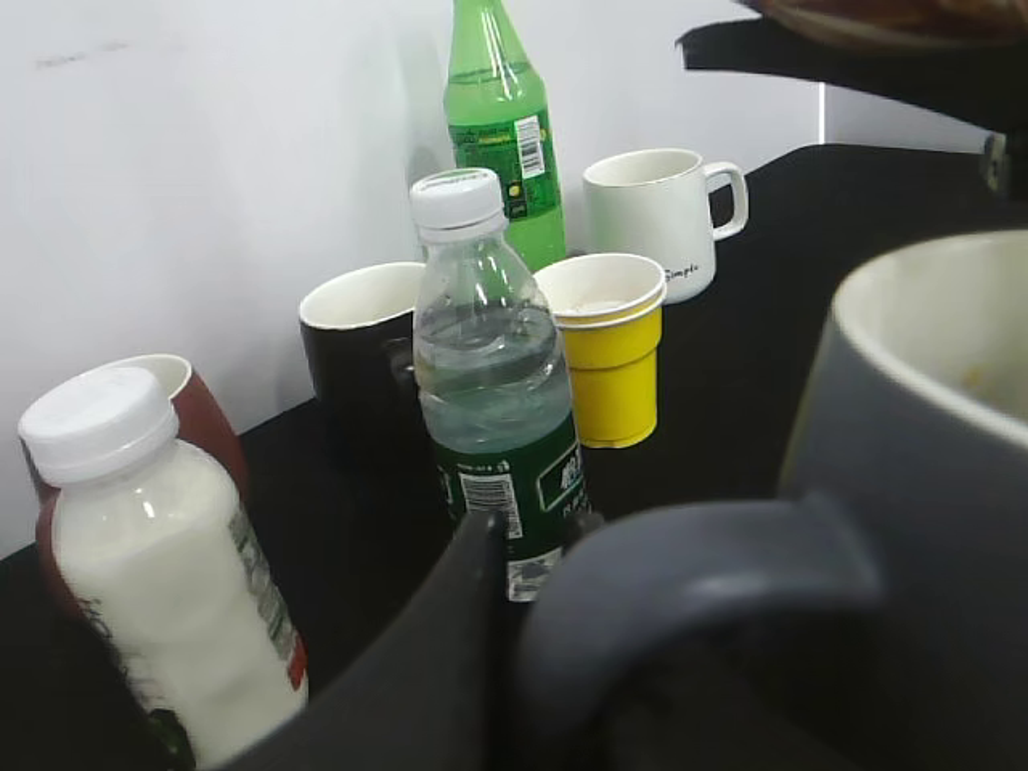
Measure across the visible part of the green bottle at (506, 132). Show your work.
True size ≈ 5.8 cm
Edge pixels: (452, 141), (549, 126)
Size in the image = √((549 − 452)² + (141 − 126)²) = 98 px
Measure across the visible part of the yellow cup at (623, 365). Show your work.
True size ≈ 10.4 cm
Edge pixels: (593, 253), (644, 439)
Size in the image = √((644 − 593)² + (439 − 253)²) = 193 px
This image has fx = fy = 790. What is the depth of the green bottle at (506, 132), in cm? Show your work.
Depth = focal length × true size / size in the image = 790 × 5.8 / 98 = 46.8 cm
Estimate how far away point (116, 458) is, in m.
0.226
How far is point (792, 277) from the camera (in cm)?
55.2
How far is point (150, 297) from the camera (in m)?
0.435
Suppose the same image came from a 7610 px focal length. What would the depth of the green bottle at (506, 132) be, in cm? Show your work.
Depth = focal length × true size / size in the image = 7610 × 5.8 / 98 = 450.4 cm
